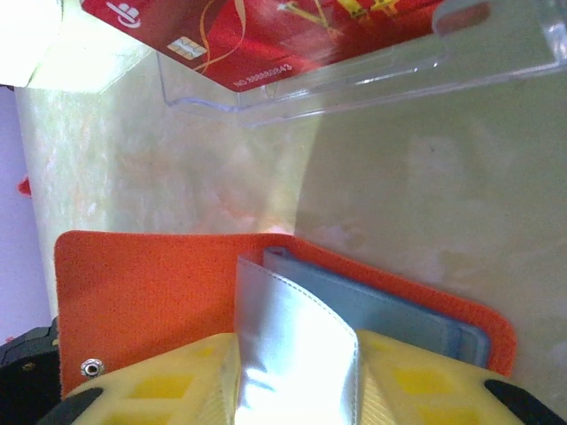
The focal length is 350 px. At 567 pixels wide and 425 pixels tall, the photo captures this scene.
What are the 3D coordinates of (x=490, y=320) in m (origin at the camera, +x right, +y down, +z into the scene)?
(0.047, 0.024, 0.078)

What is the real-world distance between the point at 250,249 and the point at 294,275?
0.062ft

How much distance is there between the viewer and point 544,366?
0.237ft

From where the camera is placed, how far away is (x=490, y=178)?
0.07 meters

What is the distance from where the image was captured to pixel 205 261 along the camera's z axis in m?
0.12

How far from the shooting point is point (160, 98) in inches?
7.02

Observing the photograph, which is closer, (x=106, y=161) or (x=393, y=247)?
(x=393, y=247)

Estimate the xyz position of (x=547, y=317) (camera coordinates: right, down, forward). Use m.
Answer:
(0.054, 0.022, 0.071)

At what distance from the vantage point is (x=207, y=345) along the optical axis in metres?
0.08

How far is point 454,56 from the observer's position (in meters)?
0.08

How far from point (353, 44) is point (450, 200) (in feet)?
0.15

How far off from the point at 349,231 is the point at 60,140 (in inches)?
13.64

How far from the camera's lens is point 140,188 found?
0.21 metres

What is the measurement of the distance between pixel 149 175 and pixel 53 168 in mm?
252

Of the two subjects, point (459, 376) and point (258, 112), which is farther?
point (258, 112)

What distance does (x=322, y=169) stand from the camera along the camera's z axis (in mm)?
108

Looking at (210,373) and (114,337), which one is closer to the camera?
(210,373)

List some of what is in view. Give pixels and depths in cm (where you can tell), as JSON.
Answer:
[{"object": "clear tray", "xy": [354, 84]}, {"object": "card holder", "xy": [151, 287], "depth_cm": 11.9}]
